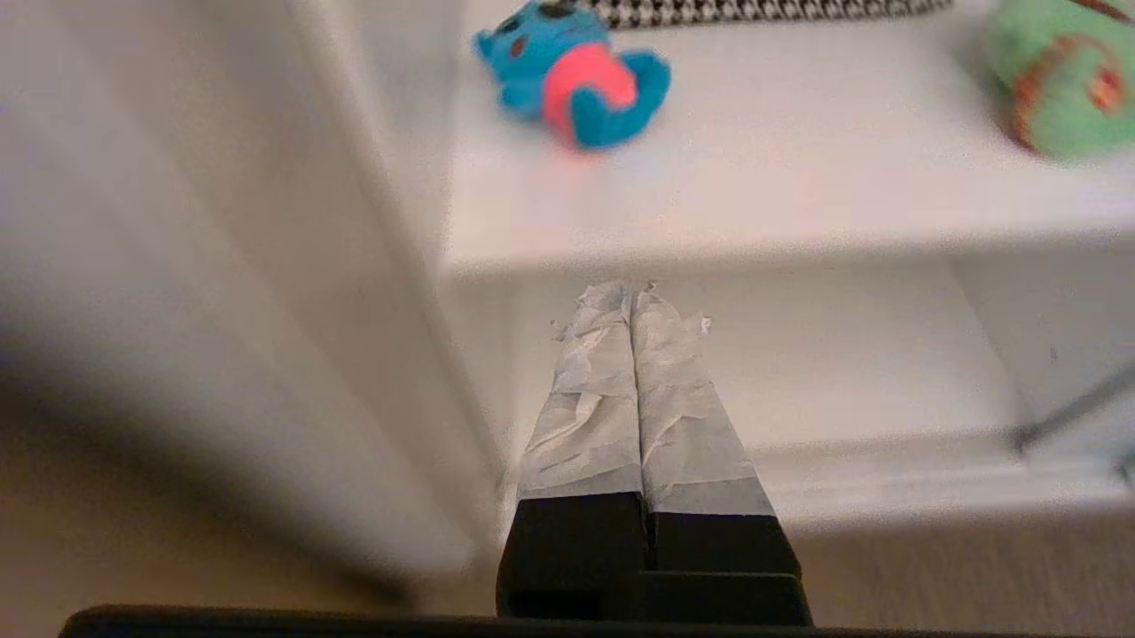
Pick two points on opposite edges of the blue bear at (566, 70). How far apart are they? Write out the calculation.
True size ≈ 17.3 cm
Opposite edges: (488, 31), (653, 114)
Size in the image = sqrt((653 - 488)^2 + (114 - 31)^2) = 185 px
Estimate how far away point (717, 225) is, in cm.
45.7
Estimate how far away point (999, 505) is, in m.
0.760
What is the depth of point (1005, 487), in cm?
77.0
